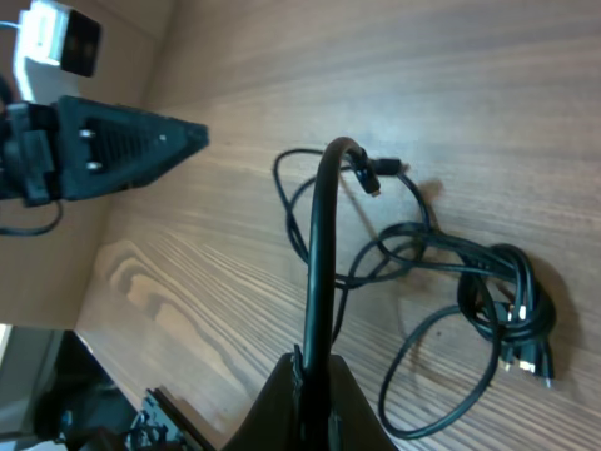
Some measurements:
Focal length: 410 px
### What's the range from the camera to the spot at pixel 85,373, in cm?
227.7 centimeters

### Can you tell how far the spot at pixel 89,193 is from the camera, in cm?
27.4 centimeters

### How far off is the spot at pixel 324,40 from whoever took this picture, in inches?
20.9 inches

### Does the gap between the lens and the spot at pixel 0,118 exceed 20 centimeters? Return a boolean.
true

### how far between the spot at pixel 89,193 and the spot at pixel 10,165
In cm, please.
6.3 centimeters

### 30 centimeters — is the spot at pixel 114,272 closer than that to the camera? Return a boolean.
false

